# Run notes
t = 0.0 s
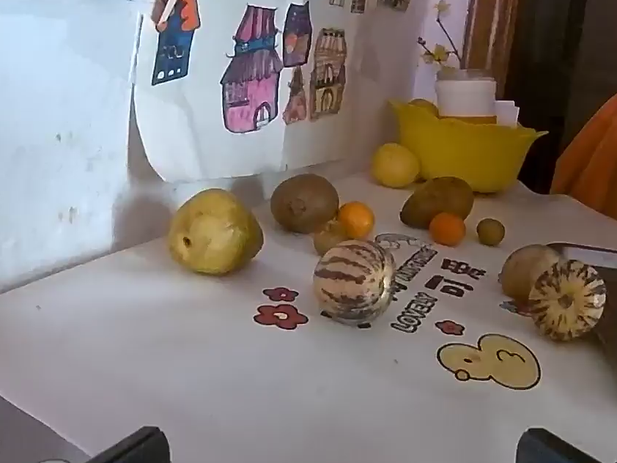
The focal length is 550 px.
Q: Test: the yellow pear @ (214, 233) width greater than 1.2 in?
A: yes
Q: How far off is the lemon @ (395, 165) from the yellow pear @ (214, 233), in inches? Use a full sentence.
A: Measured point to point, the yellow pear @ (214, 233) and the lemon @ (395, 165) are 14.9 in apart.
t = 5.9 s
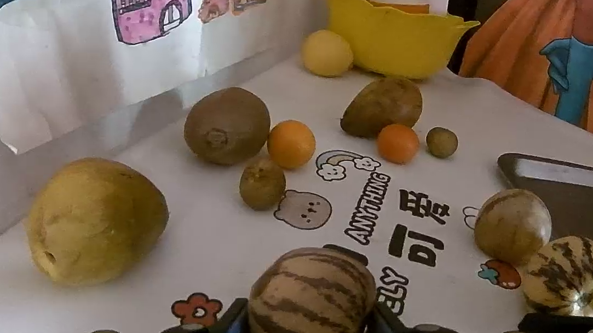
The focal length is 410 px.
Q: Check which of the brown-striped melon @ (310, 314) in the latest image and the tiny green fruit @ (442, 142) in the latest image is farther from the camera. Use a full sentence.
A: Of the brown-striped melon @ (310, 314) in the latest image and the tiny green fruit @ (442, 142) in the latest image, the more distant from the viewpoint is the tiny green fruit.
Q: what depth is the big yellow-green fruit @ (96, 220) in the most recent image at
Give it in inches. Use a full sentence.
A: The big yellow-green fruit @ (96, 220) in the most recent image has a depth from the camera of 5.6 in.
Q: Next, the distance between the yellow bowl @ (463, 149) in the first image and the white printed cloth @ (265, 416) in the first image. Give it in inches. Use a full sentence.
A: Measured point to point, the yellow bowl @ (463, 149) in the first image and the white printed cloth @ (265, 416) in the first image are 20.4 in apart.
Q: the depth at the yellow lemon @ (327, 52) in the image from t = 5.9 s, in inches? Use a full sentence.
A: The yellow lemon @ (327, 52) in the image from t = 5.9 s has a depth from the camera of 17.5 in.
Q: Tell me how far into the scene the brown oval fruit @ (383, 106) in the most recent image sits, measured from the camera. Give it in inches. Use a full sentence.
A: The camera's distance to the brown oval fruit @ (383, 106) in the most recent image comes out to 12.8 in.
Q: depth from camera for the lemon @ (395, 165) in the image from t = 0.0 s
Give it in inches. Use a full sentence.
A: The distance from the camera to the lemon @ (395, 165) in the image from t = 0.0 s is 25.8 in.
